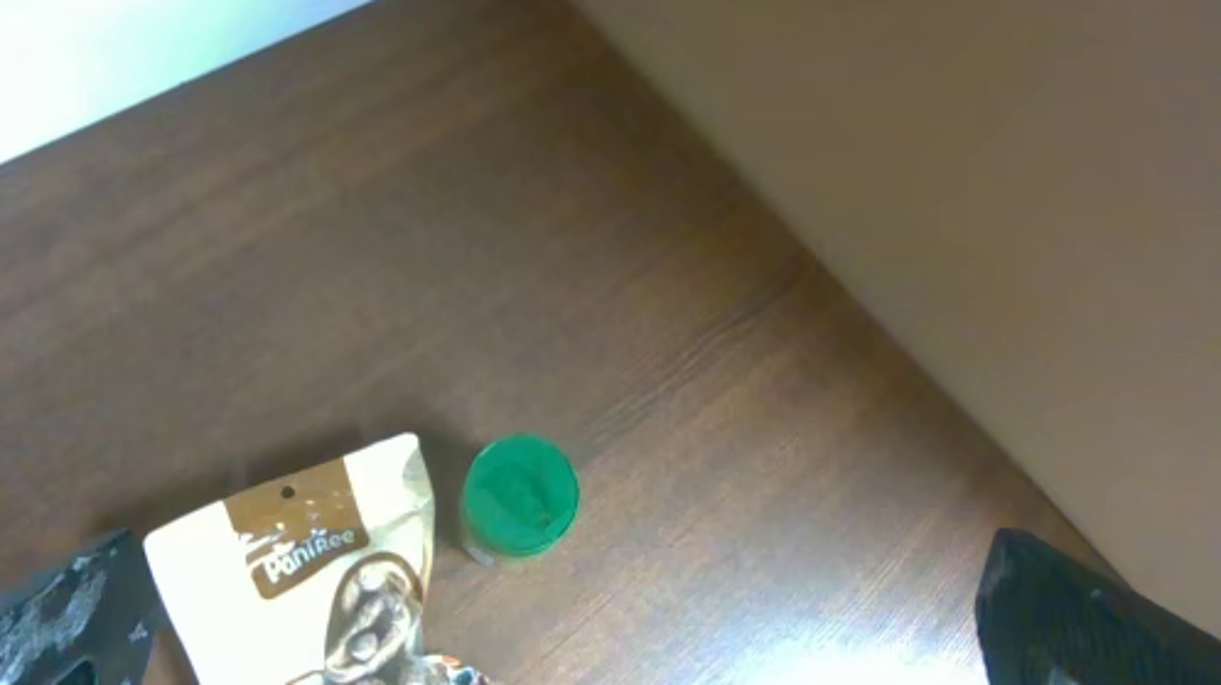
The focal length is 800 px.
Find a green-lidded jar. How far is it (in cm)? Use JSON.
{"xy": [522, 482], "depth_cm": 45.3}
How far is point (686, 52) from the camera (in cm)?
66.7
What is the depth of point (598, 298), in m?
0.608
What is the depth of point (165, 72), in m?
0.601
